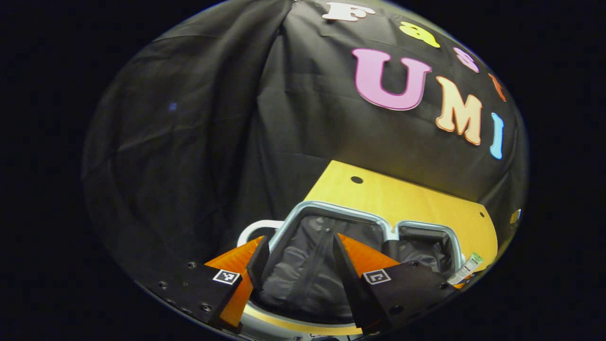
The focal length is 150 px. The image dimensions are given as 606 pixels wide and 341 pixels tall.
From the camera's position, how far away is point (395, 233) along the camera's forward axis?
25.1 centimetres

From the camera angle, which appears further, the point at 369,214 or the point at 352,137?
the point at 352,137

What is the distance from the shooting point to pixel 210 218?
1.792 ft

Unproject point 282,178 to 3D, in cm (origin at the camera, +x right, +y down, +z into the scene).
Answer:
(-10.3, 2.6, 79.9)

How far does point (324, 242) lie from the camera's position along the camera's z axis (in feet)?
0.89

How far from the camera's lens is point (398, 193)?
0.51m

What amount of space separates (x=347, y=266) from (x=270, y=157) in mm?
707

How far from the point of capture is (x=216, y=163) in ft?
1.67

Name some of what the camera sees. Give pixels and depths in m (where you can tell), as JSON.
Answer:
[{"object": "held tube", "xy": [466, 269]}, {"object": "open suitcase", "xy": [331, 219], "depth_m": 0.319}]

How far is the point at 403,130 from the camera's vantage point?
1.635 ft

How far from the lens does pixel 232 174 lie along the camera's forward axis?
613 mm

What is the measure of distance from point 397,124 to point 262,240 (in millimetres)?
638

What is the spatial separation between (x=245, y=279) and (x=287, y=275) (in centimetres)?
17.9

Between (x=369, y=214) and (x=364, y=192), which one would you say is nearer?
(x=369, y=214)

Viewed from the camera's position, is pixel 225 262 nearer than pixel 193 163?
Yes

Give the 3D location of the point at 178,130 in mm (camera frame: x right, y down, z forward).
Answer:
(-360, -145, 314)

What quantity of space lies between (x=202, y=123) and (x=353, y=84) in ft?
1.90

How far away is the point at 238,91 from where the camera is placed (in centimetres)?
45.9
